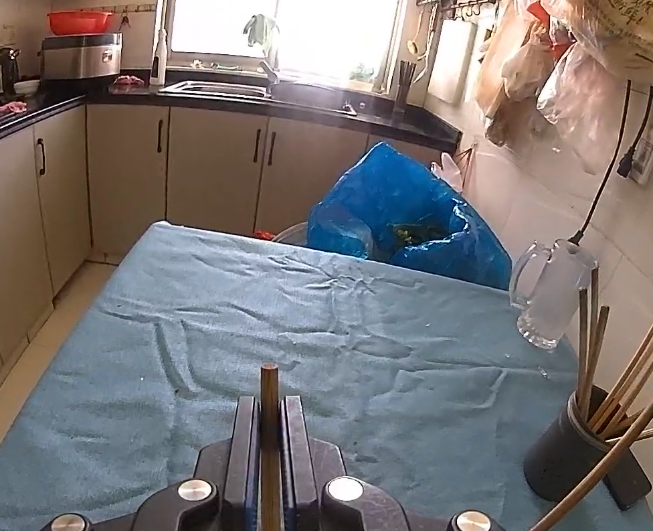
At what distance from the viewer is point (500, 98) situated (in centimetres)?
98.0

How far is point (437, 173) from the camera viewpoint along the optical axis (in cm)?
129.3

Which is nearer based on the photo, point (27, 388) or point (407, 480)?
point (407, 480)

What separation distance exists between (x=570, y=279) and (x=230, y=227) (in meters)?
1.338

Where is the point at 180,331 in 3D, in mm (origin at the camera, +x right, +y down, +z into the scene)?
(-157, 71, 420)

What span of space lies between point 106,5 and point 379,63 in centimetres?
140.2

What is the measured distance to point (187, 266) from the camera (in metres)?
0.531

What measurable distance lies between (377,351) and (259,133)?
1.166 metres

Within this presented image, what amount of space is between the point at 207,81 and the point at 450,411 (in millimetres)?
1838

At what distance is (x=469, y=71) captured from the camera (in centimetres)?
138.8

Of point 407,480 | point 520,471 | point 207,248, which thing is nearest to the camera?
point 407,480

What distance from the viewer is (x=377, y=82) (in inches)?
75.63

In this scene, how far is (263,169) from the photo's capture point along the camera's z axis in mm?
1510

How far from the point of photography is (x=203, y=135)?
1.428 meters

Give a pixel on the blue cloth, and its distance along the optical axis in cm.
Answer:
(207, 362), 39.4 cm

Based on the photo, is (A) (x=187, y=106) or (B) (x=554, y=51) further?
(A) (x=187, y=106)

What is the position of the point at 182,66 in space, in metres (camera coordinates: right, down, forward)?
(-0.687, -1.020, 1.811)

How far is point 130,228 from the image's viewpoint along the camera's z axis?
1606 millimetres
